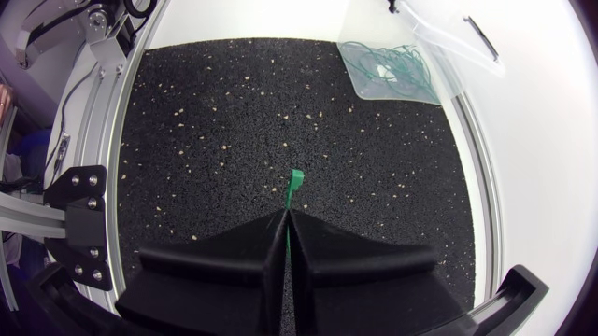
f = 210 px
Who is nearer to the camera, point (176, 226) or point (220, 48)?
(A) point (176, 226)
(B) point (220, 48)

(A)

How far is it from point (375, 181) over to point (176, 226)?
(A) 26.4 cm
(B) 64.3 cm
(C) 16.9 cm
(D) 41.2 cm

(A)

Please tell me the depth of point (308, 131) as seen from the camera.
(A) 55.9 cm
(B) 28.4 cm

(B)

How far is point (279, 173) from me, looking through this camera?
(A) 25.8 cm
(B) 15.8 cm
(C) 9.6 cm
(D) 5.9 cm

(A)

